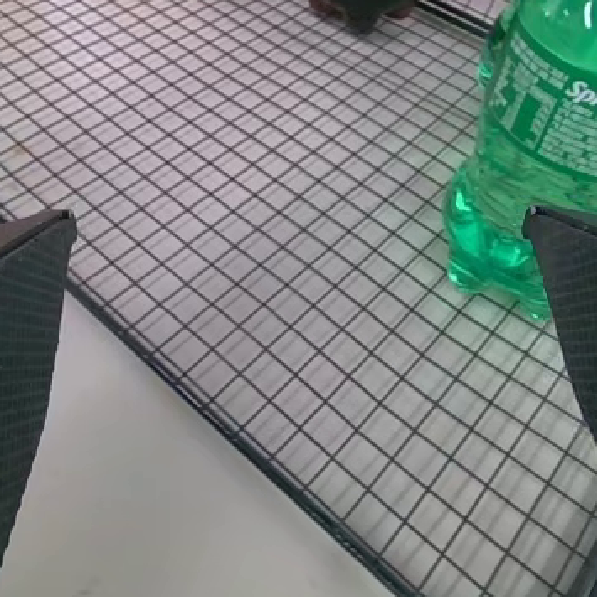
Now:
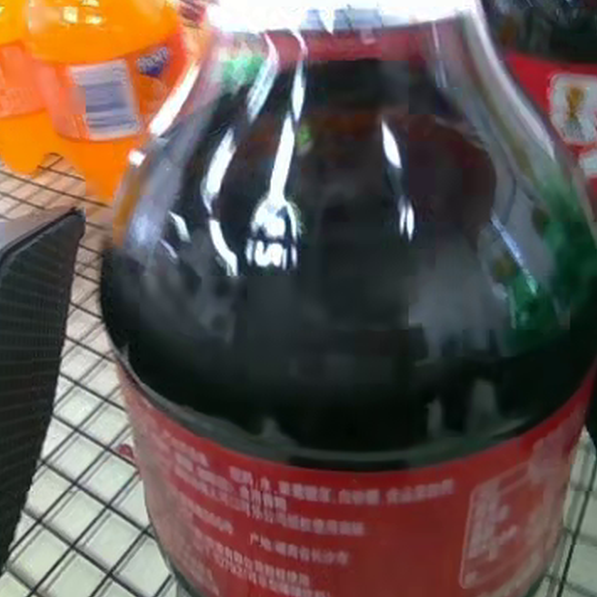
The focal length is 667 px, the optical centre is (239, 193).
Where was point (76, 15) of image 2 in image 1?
out of view
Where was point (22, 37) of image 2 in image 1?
out of view
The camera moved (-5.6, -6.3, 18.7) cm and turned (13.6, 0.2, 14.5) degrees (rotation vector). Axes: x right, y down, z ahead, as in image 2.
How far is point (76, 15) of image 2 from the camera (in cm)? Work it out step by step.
Same point in image 1: out of view, so can't triangulate
Depth by eye ≈ 24.6 cm
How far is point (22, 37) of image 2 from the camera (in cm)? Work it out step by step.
Same point in image 1: out of view, so can't triangulate
Depth by eye ≈ 27.6 cm
